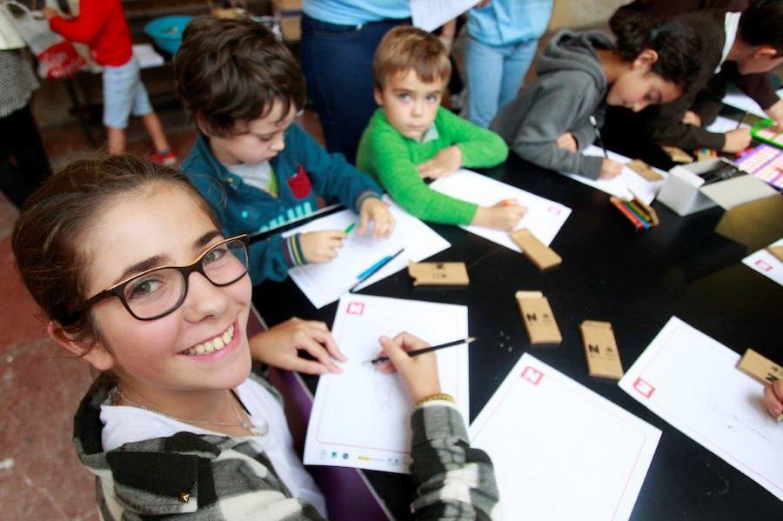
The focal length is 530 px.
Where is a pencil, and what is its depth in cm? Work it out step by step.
Pixel: (424, 350)
Edge pixels: (364, 363), (474, 338)
Span in the image = √((474 − 364)² + (363 − 338)²) = 113 px
Physical span ≈ 13.7 cm
Depth = focal length × physical span ÷ span in the image = 530 × 13.7 ÷ 113 = 64.3 cm
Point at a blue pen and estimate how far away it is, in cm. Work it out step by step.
Pixel: (374, 269)
Edge pixels: (348, 290), (404, 248)
Span in the image = √((404 − 348)² + (290 − 248)²) = 70 px
Physical span ≈ 10.2 cm
Depth = focal length × physical span ÷ span in the image = 530 × 10.2 ÷ 70 = 77.2 cm
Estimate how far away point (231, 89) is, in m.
0.797
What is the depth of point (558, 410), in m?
0.604
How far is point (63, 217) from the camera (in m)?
0.479
